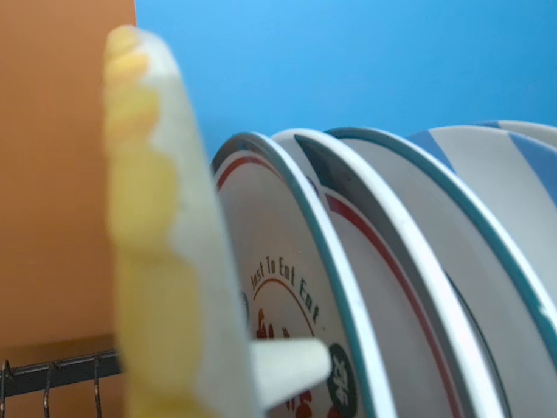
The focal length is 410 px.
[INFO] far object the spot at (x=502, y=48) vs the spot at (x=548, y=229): the spot at (x=502, y=48)
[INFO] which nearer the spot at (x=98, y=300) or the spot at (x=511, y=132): the spot at (x=511, y=132)
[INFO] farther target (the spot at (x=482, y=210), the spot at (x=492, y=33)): the spot at (x=492, y=33)
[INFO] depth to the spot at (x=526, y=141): 141 millimetres
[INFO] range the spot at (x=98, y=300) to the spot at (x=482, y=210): 283 millimetres
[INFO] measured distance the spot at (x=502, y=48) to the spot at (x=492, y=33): 14 millimetres
